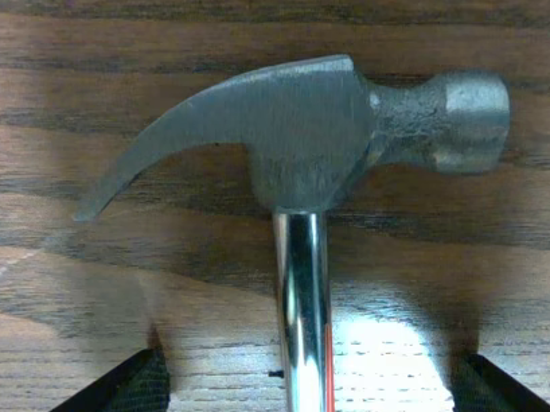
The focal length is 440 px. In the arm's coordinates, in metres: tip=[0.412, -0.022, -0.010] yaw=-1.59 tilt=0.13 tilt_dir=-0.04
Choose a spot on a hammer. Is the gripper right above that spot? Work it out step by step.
Hammer: pixel (324, 125)
Spot straight below the gripper: (309, 376)
Error right in the picture: about 0.002 m
Error up in the picture: about 0.055 m
Picture right, in the arm's axes = (cos(yaw), sin(yaw)) = (cos(-1.59), sin(-1.59)) = (-0.019, -1.000)
Picture up, in the arm's axes = (-sin(yaw), cos(yaw)) = (1.000, -0.019)
Move = error right * picture right + error up * picture up = 0.002 * (-0.019, -1.000) + 0.055 * (1.000, -0.019) = (0.055, -0.003) m
New position = tip + move = (0.412, -0.022) + (0.055, -0.003) = (0.467, -0.025) m
Length of the move = sqrt(0.055^2 + (-0.003)^2) = 0.055 m
Lined up (within 0.02 m)? 0.055 >= 0.02, so no
